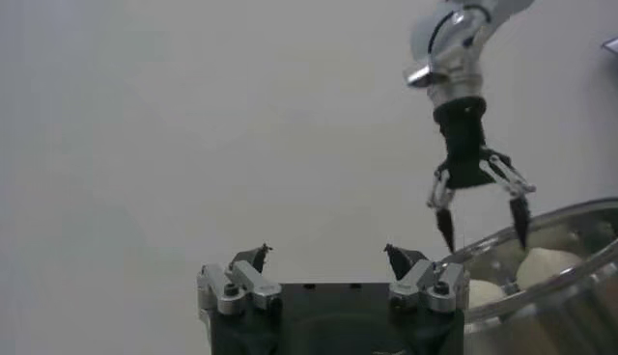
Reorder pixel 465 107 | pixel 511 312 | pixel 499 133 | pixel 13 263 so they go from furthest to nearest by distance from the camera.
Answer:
1. pixel 499 133
2. pixel 13 263
3. pixel 465 107
4. pixel 511 312

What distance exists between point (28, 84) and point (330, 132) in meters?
0.69

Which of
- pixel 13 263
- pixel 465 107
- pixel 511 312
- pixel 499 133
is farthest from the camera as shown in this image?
pixel 499 133

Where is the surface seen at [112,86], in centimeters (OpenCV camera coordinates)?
(-45.4, -21.2, 72.1)

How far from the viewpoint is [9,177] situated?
0.66 m

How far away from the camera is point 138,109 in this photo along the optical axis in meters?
0.72

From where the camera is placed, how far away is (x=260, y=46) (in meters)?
0.78

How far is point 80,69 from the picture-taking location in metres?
0.72

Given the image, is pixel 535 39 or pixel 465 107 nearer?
pixel 465 107

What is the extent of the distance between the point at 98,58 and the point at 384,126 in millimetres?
691

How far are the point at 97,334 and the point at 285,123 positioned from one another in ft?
1.90

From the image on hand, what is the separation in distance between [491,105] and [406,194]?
0.35 metres

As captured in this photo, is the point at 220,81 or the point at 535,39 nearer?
the point at 220,81

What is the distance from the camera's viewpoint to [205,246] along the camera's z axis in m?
0.67

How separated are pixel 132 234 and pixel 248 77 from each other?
17.12 inches

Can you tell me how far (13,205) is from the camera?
0.65 meters

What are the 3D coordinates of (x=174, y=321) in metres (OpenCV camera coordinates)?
(-0.275, 0.288, 0.636)

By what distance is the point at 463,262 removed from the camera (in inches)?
18.91

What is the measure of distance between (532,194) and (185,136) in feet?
2.75

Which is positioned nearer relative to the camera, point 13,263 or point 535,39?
point 13,263

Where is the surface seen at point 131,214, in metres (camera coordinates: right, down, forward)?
(-0.380, 0.076, 0.671)

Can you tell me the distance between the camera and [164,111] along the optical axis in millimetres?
721

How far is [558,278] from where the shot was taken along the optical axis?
23.2 cm
